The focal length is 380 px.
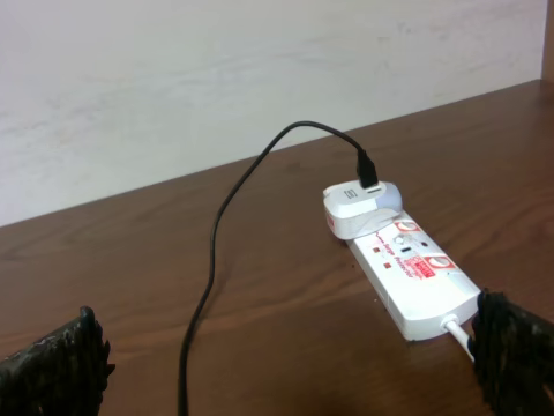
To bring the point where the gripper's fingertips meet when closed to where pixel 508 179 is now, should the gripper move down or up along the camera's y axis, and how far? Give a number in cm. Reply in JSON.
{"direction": "up", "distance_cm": 6.6}

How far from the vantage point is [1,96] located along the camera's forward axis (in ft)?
1.698

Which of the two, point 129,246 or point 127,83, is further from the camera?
point 127,83

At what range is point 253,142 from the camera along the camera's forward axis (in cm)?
61.4

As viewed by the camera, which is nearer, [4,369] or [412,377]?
[4,369]

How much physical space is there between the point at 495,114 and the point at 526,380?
583 mm

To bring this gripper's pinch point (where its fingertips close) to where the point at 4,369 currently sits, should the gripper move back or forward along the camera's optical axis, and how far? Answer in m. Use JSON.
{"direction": "back", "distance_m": 0.025}

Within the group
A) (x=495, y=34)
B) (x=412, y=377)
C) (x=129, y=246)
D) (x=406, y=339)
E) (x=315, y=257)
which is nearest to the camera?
(x=412, y=377)

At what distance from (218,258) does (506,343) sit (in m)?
0.349

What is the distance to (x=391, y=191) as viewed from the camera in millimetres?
359

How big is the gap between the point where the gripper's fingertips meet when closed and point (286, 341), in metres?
0.214

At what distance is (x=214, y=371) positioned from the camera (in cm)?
28.8

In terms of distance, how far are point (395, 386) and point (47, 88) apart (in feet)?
1.851

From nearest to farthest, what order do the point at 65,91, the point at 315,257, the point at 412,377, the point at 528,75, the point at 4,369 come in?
the point at 4,369, the point at 412,377, the point at 315,257, the point at 65,91, the point at 528,75

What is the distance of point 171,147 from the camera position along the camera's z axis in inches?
23.35

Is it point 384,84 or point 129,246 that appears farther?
point 384,84

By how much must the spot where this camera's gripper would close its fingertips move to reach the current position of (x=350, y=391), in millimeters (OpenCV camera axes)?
(49, 88, 155)

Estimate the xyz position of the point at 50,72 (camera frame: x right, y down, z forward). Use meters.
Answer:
(-0.313, -0.187, 0.513)

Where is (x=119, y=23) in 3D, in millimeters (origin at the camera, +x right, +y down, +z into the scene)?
(-212, -248, 500)

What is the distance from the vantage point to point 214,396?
0.886 feet

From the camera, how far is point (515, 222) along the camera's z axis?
1.162ft

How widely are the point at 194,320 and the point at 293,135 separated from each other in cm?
37.8

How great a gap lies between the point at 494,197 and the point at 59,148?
0.591 m

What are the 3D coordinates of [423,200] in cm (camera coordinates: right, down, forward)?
(16.3, -0.9, 41.7)

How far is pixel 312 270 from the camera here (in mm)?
360

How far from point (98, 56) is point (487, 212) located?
1.722ft

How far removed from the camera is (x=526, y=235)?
1.102 feet
